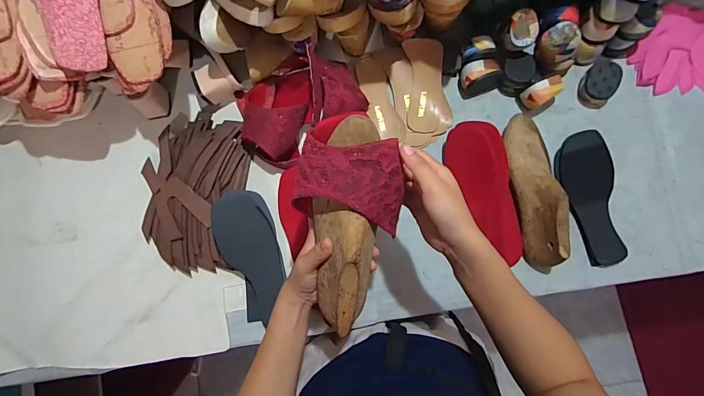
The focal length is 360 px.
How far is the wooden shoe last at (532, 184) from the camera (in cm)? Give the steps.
Edge pixels: (520, 113), (548, 270)
Real span ≈ 24.3 cm
Apparent span = √((548 - 520)² + (270 - 113)²) = 159 px
Depth = focal length × real span / apparent span = 360 × 24.3 / 159 = 55.0 cm
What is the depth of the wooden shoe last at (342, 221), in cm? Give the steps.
Edge pixels: (351, 113), (341, 338)
Real span ≈ 23.6 cm
Apparent span = √((351 - 341)² + (338 - 113)²) = 225 px
Depth = focal length × real span / apparent span = 360 × 23.6 / 225 = 37.8 cm
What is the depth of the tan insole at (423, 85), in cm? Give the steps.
Edge pixels: (422, 38), (428, 133)
Real span ≈ 16.0 cm
Apparent span = √((428 - 422)² + (133 - 38)²) = 95 px
Depth = focal length × real span / apparent span = 360 × 16.0 / 95 = 60.6 cm
